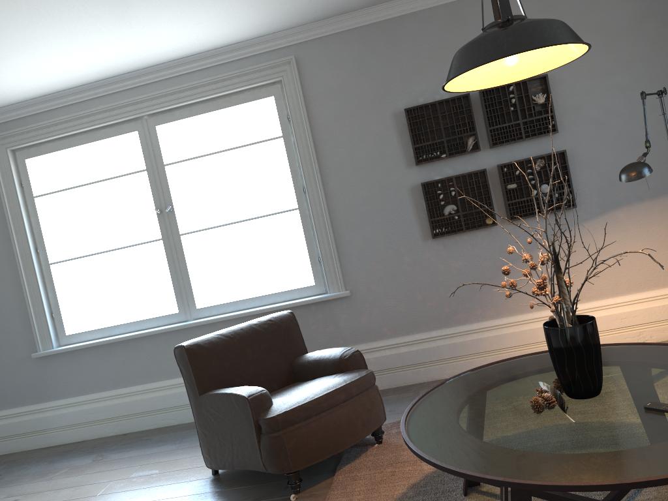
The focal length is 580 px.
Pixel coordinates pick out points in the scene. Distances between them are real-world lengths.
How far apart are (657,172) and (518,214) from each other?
3.21ft

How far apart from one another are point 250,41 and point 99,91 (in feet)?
4.15

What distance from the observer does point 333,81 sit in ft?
14.0

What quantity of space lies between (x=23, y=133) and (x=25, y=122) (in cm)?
9

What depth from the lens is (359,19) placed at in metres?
4.18

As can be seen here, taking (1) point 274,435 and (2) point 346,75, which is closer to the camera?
(1) point 274,435

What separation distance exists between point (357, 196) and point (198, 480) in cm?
219

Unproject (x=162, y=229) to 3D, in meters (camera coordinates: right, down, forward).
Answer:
(-1.36, -0.13, 4.57)

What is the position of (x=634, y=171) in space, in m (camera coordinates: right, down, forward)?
(1.43, -0.36, 2.76)

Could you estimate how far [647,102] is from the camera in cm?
398

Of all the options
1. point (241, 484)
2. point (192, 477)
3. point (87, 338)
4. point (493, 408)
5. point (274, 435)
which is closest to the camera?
point (493, 408)

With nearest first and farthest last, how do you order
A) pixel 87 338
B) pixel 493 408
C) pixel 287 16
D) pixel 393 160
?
pixel 493 408 < pixel 287 16 < pixel 393 160 < pixel 87 338

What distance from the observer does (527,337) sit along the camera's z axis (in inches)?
163

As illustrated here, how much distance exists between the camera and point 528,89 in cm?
401

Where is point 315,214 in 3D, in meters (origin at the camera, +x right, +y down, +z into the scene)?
(-0.14, -0.24, 4.33)

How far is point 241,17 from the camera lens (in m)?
3.80

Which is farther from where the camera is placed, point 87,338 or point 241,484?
point 87,338

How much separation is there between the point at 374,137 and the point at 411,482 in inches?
96.5

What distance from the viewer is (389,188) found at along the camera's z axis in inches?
168

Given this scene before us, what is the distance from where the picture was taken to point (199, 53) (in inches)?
169

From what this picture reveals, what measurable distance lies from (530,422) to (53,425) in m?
4.15

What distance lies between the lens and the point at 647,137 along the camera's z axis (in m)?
3.00
